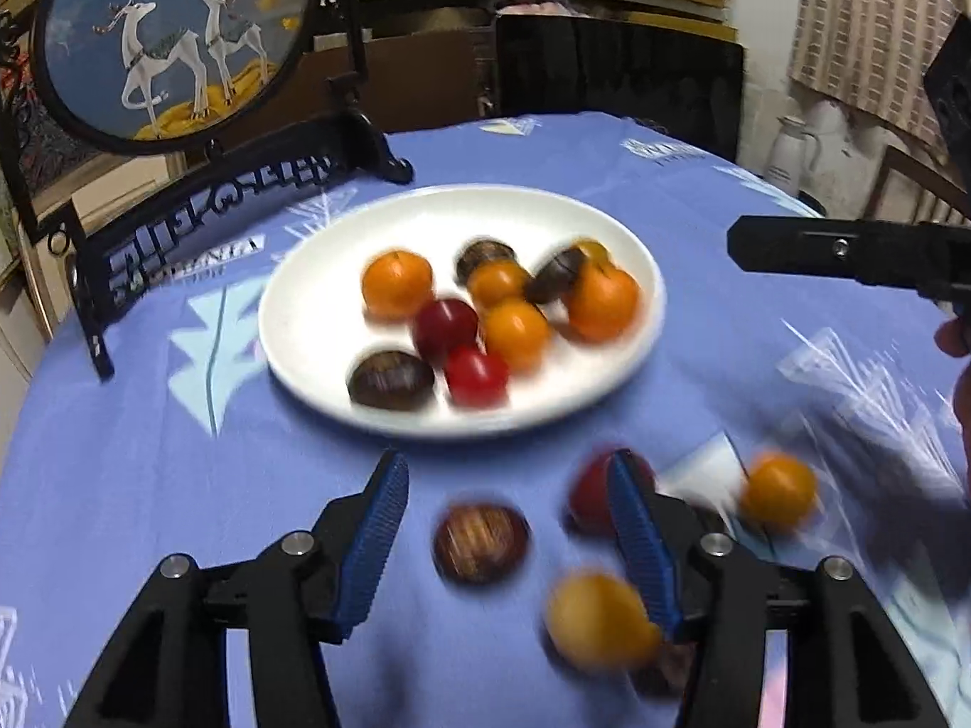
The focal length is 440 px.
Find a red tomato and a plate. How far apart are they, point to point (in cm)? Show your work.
Red tomato: at (475, 375), depth ≈ 20.9 cm
Plate: at (317, 334), depth ≈ 25.6 cm
Difference across the image ≈ 10.6 cm
Depth difference = 25.6 - 20.9 = 4.7 cm
Total distance = √(difference across the image² + depth difference²) = √(10.6² + 4.7²) = 11.6 cm
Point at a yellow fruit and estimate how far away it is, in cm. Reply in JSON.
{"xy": [597, 623], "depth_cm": 12.2}
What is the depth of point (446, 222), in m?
0.354
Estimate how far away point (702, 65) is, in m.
1.157
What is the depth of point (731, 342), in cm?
27.0
